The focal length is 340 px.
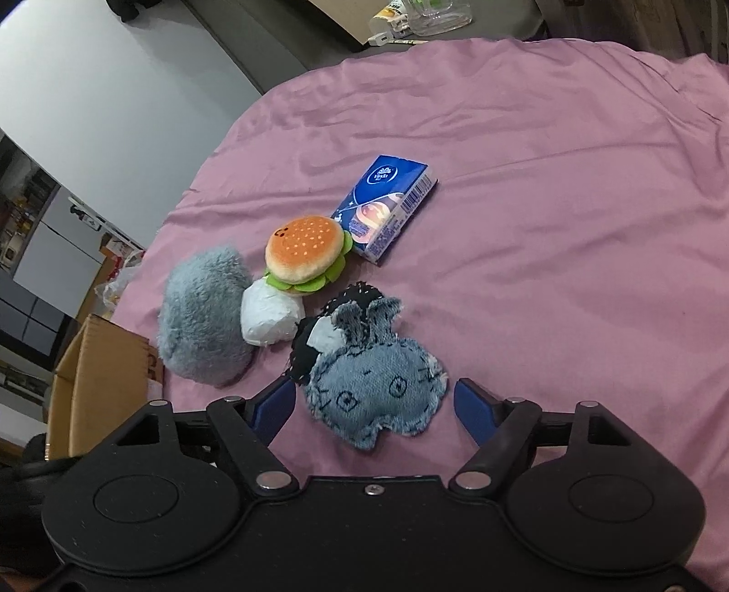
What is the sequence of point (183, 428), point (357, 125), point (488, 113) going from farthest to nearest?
1. point (357, 125)
2. point (488, 113)
3. point (183, 428)

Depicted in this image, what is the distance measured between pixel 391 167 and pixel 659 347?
19.1 cm

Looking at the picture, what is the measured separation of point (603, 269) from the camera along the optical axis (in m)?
0.14

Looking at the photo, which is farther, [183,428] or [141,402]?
[141,402]

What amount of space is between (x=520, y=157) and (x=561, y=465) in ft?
0.64

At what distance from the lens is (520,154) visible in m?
0.19

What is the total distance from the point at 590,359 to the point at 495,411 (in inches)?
2.65

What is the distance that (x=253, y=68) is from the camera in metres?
1.18

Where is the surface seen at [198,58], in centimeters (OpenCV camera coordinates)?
(-74.9, -103.4, 102.6)

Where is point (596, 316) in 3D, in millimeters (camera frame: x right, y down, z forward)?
(103, 7, 134)

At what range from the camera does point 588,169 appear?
0.17 metres

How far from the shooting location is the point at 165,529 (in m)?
0.04

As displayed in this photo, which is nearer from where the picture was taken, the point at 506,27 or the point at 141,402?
the point at 141,402

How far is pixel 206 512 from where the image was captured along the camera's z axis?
0.143 ft

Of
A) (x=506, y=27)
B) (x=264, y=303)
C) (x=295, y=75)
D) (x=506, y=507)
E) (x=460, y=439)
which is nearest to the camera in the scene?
(x=506, y=507)

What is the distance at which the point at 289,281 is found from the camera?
189mm

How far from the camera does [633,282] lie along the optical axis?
0.13 meters

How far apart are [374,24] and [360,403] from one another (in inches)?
27.08

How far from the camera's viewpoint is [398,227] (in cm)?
20.7

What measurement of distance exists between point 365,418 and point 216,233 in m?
0.29

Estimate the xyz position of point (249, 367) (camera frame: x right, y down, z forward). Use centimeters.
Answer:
(-8.6, 4.6, 22.1)

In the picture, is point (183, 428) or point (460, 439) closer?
point (183, 428)

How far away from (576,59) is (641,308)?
22.6 centimetres
